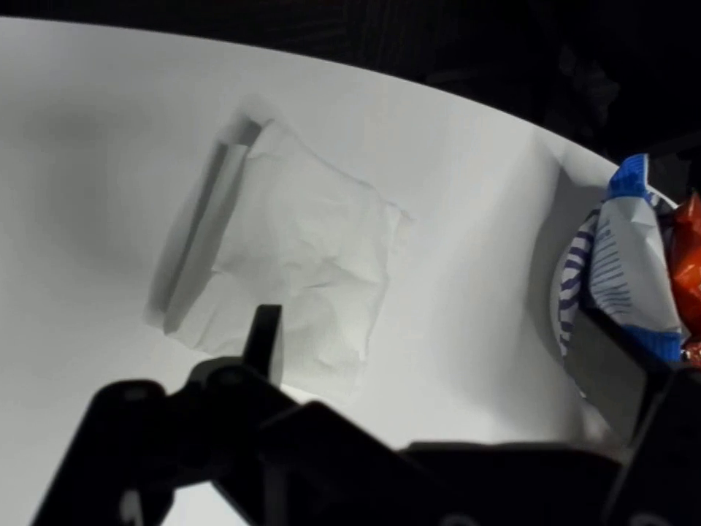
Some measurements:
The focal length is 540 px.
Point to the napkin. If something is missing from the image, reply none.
column 311, row 241

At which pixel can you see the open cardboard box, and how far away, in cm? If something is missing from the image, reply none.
none

